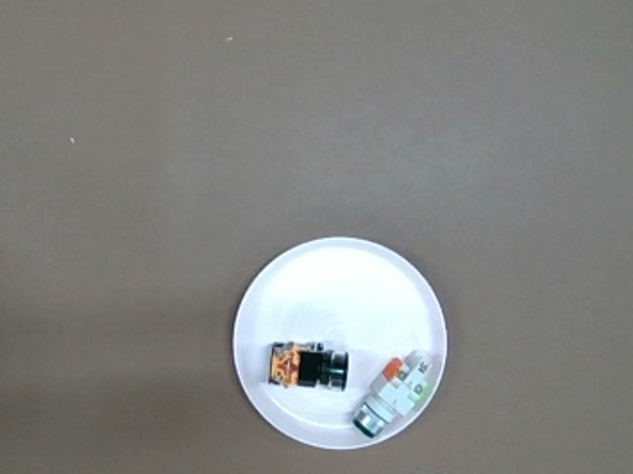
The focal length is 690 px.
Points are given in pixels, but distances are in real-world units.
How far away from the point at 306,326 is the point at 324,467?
12.9 cm

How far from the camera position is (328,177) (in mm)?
621

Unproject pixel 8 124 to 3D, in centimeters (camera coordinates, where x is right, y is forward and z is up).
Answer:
(-28.1, 60.7, 10.3)

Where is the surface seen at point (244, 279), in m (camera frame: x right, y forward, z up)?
(-0.066, 0.619, -0.038)

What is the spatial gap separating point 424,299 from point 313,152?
16.2 centimetres

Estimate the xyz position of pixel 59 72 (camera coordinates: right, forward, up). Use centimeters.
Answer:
(-23.3, 60.9, 14.9)

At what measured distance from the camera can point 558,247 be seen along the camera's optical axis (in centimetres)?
63.2

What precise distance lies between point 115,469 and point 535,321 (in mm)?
400

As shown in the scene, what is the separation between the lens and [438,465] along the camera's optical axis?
0.63 meters

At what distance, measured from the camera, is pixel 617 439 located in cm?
63.5

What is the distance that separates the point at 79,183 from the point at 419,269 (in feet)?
1.03

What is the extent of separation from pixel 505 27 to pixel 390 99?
4.67 inches

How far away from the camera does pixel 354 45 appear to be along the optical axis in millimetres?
621

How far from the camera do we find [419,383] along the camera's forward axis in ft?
1.95

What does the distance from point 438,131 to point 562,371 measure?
0.784 feet

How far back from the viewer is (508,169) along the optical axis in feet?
2.06

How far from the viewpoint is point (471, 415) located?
0.63 metres

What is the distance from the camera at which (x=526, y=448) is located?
0.63m
